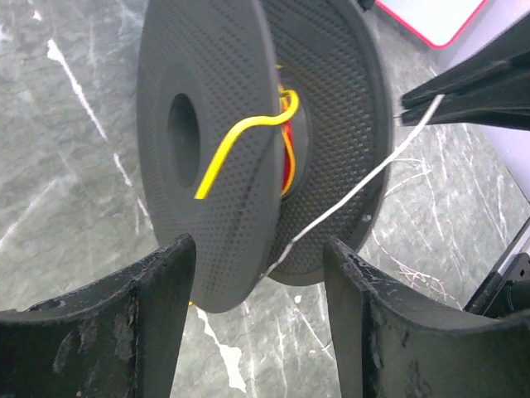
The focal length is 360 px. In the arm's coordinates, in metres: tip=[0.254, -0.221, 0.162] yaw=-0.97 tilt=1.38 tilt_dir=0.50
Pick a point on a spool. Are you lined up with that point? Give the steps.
Spool: at (216, 45)
Going straight down, the gripper lands at: (258, 243)
Error right in the picture ~ -0.033 m
Error up in the picture ~ 0.079 m
Picture right, in the arm's axes = (cos(yaw), sin(yaw)) = (cos(-0.97), sin(-0.97)) = (0.565, -0.825)
Picture up, in the arm's axes = (-sin(yaw), cos(yaw)) = (0.825, 0.565)
Move = error right * picture right + error up * picture up = -0.033 * (0.565, -0.825) + 0.079 * (0.825, 0.565) = (0.047, 0.072) m
Target = tip + move = (0.254, -0.221) + (0.047, 0.072) = (0.301, -0.149) m
Length of the move = sqrt(0.047**2 + 0.072**2) = 0.086 m
Lined up (within 0.02 m)? 0.086 >= 0.02, so no
